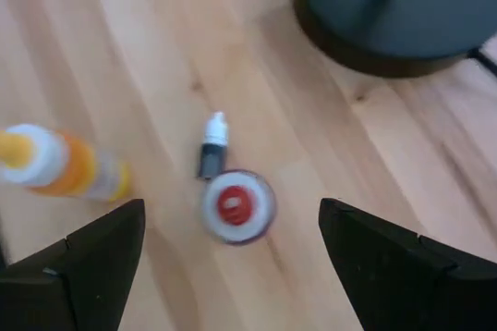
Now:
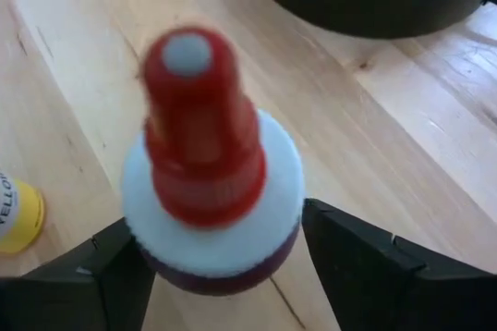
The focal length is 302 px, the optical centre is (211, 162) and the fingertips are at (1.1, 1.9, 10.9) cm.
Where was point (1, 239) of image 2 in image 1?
[112, 195]
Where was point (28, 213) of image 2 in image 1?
[123, 181]
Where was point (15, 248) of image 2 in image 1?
[115, 200]
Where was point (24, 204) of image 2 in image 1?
[123, 176]
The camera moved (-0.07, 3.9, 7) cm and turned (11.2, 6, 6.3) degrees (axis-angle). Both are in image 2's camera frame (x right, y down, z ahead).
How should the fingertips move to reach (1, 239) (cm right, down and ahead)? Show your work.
Match in image 1: (112, 195)
Lens distortion: small
Corrected for the turn = (112, 195) rotated by (-11.2, -6, -6.3) degrees = (78, 273)
Shift in x = 78 - 1 = 77 px
Pixels from centre = 78 - 211 = -133 px
Depth = (focal length * move right - pixels from centre * move ahead) / shift = (302 * (-0.07) - (-133) * 7) / 77 = (-21.14 - (-931)) / 77 = 909.86 / 77 = 11.8 cm
Right of the camera = (x - centre x) * depth / focal length = (1 - 211) * 11.8 / 302 = -8.2 cm
Down from the camera = (y - centre y) * depth / focal length = (239 - 162) * 11.8 / 302 = 3.0 cm
From the fingertips = (right, down, depth) - fingertips = (-8.2, 3.0, 11.8) - (1.1, 1.9, 10.9) = (-9.3, 1.1, 0.9) cm
Between the fingers? no
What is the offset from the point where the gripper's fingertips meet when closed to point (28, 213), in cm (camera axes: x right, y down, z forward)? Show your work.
Match in image 1: (123, 181)
Lens distortion: small
Corrected for the turn = (123, 181) rotated by (-11.2, -6, -6.3) degrees = (90, 256)
Shift in x = 90 - 28 = 62 px
Pixels from centre = 90 - 211 = -121 px
Depth = (focal length * move right - pixels from centre * move ahead) / shift = (302 * (-0.07) - (-121) * 7) / 62 = (-21.14 - (-847)) / 62 = 825.86 / 62 = 13.3 cm
Right of the camera = (x - centre x) * depth / focal length = (28 - 211) * 13.3 / 302 = -8.1 cm
Down from the camera = (y - centre y) * depth / focal length = (213 - 162) * 13.3 / 302 = 2.2 cm
From the fingertips = (right, down, depth) - fingertips = (-8.1, 2.2, 13.3) - (1.1, 1.9, 10.9) = (-9.2, 0.3, 2.4) cm
Between the fingers? no
